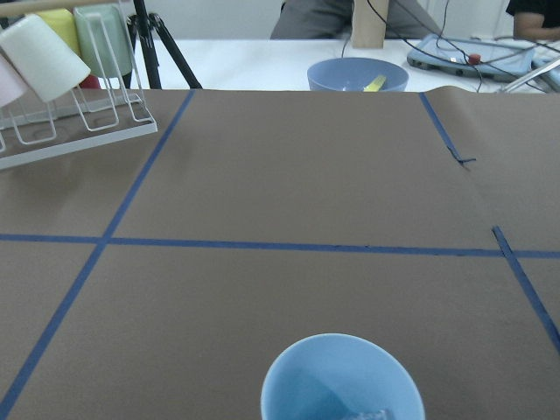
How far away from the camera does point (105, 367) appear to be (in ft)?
1.00

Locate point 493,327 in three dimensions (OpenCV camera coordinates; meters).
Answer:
(0.171, 0.093, 0.326)

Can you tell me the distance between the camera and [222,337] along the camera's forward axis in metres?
0.32

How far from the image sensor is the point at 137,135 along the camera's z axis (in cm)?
59.4

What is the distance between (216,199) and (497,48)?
3.338 feet

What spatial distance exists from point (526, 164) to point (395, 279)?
0.938 ft

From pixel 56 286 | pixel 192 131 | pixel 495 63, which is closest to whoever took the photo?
pixel 56 286

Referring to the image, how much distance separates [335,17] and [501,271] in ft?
4.15

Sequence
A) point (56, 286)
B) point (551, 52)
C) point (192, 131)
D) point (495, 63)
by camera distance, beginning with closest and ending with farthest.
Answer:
point (56, 286)
point (192, 131)
point (495, 63)
point (551, 52)

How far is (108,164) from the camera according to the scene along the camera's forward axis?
53.4 centimetres

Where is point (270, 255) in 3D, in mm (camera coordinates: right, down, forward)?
(-9, 42, 396)

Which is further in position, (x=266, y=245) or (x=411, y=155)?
(x=411, y=155)

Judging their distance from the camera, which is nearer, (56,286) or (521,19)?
(56,286)

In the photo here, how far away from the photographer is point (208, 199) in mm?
471

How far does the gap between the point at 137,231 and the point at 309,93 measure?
0.41m

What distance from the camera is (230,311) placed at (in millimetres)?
344

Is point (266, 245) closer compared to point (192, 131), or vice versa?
point (266, 245)

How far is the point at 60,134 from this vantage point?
23.27 inches

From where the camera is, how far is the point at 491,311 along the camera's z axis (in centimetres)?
33.8

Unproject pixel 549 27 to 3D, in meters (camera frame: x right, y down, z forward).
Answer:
(0.964, -0.662, 1.445)

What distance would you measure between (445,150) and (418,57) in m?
0.64

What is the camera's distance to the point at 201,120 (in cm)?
63.2

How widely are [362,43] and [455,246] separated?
0.97 meters
